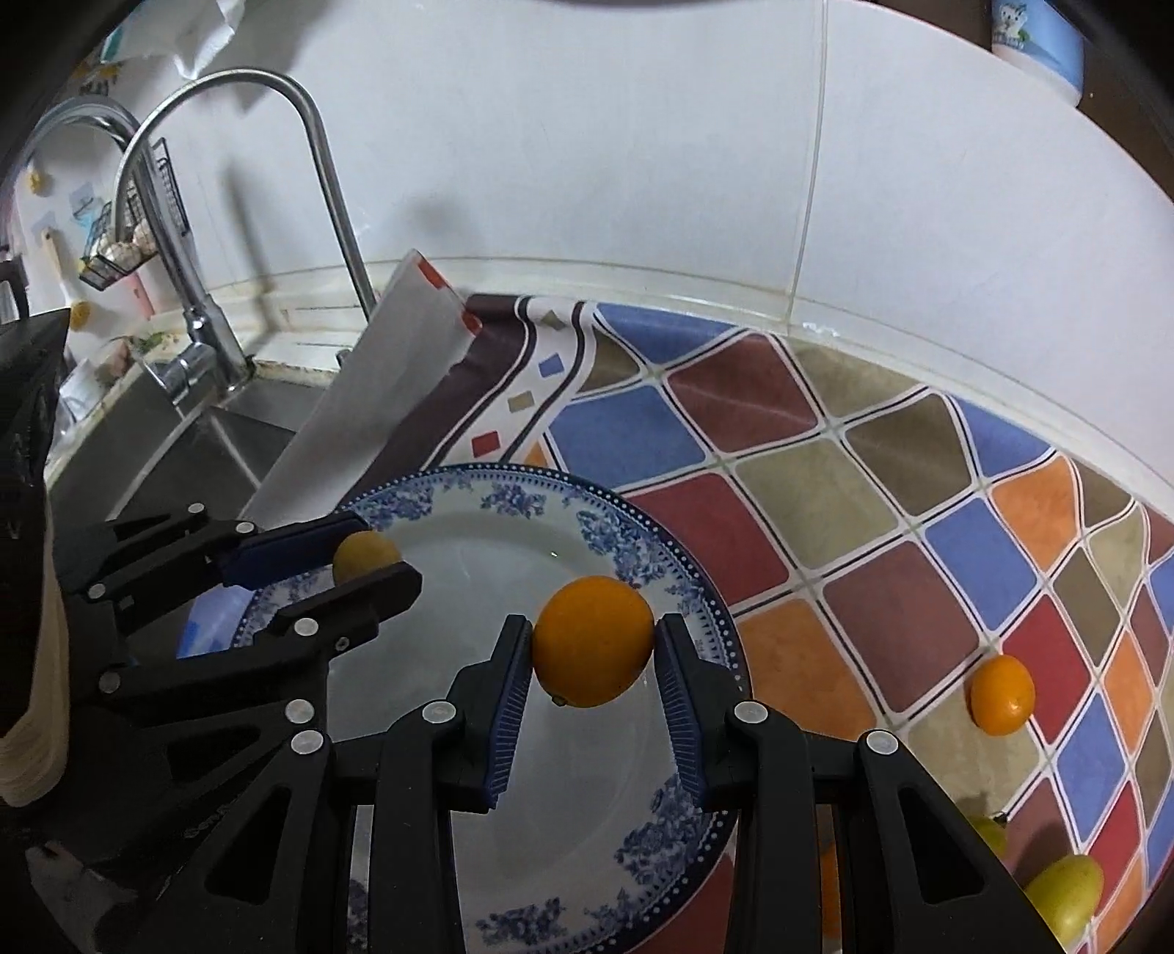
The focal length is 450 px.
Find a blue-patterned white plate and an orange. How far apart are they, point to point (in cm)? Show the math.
Blue-patterned white plate: pixel (593, 846), depth ~ 11.6 cm
Orange: pixel (593, 634), depth ~ 10.8 cm
Difference across the image ~ 7.9 cm
Depth difference = 11.6 - 10.8 = 0.8 cm
Straight-line distance = sqrt(difference across the image**2 + depth difference**2) = sqrt(7.9**2 + 0.8**2) = 7.9 cm
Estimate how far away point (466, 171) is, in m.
0.221
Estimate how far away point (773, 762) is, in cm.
6.0
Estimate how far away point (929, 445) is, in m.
0.206
